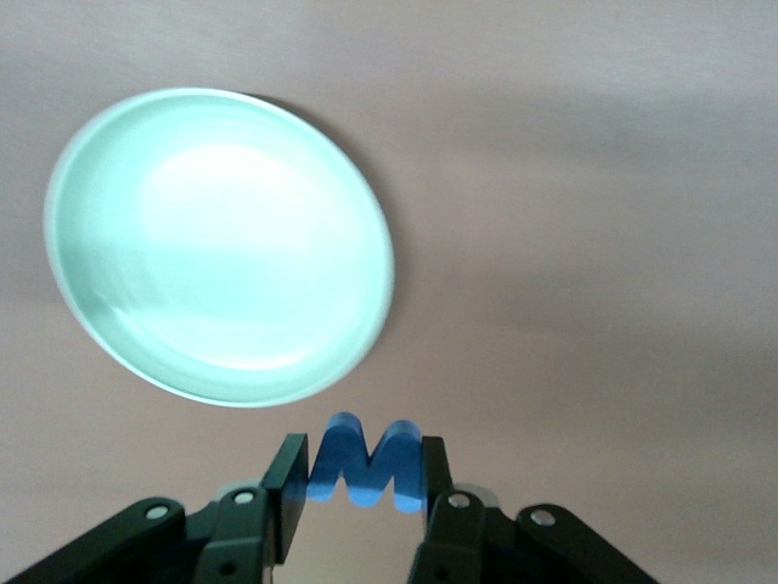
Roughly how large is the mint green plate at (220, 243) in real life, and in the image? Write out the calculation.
Physical size: about 19.8 cm
Edges: (48, 247), (390, 247)
Size in pixels = 390 - 48 = 342 px
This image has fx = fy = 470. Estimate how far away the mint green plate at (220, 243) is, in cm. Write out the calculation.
Depth = focal length * physical size / size in pixels = 470 * 19.8 / 342 = 27.2 cm
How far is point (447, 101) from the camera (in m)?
0.266
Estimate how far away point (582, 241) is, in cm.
30.1
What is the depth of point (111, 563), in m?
0.092
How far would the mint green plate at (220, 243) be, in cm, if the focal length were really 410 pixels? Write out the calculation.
Depth = focal length * physical size / size in pixels = 410 * 19.8 / 342 = 23.7 cm
